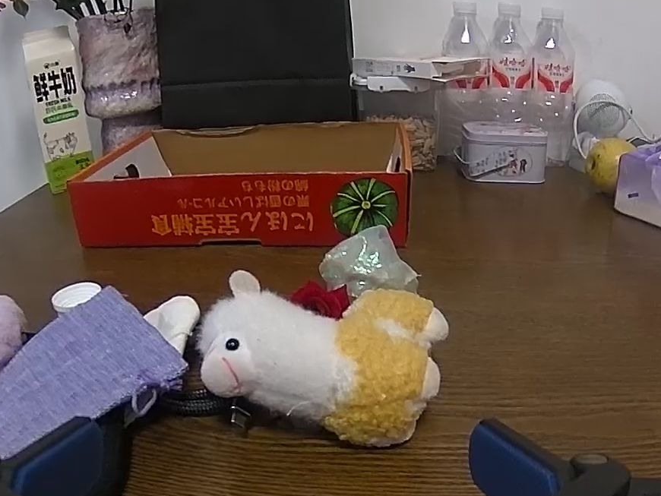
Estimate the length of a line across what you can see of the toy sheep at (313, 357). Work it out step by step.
Physical size ≈ 12.1 cm
Edge pixels: (197, 341), (440, 376)
Apparent size = sqrt((440 - 197)^2 + (376 - 341)^2) = 246 px
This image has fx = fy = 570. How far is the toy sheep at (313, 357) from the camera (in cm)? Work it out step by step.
Distance from the camera = focal length * physical size / apparent size = 570 * 12.1 / 246 = 28.0 cm
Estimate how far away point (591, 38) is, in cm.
66.4
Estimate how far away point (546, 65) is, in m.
0.657
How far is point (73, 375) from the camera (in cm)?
28.4
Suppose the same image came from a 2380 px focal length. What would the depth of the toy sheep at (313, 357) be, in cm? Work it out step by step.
Distance from the camera = focal length * physical size / apparent size = 2380 * 12.1 / 246 = 117.1 cm
